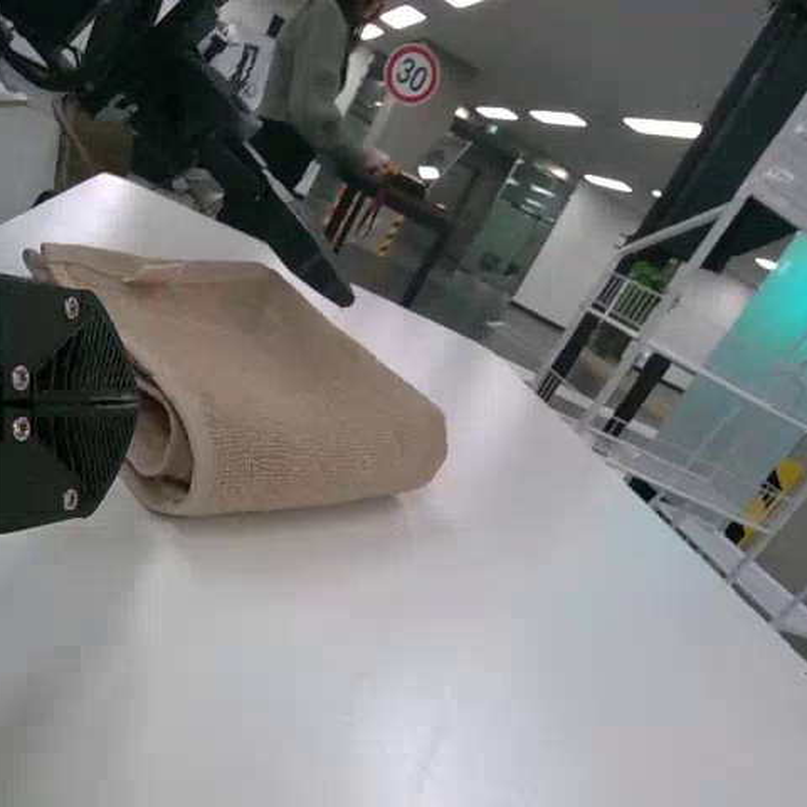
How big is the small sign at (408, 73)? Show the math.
True size ≈ 41.3 cm
Edges: (385, 73), (439, 73)
Size in pixels = 439 - 385 = 54 px
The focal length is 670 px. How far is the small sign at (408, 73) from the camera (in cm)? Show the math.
Depth = focal length × true size / size in pixels = 670 × 41.3 / 54 = 512.4 cm
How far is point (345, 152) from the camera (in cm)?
188.3
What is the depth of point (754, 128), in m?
1.849
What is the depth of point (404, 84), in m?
5.113
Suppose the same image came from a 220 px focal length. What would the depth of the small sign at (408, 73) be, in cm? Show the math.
Depth = focal length × true size / size in pixels = 220 × 41.3 / 54 = 168.3 cm
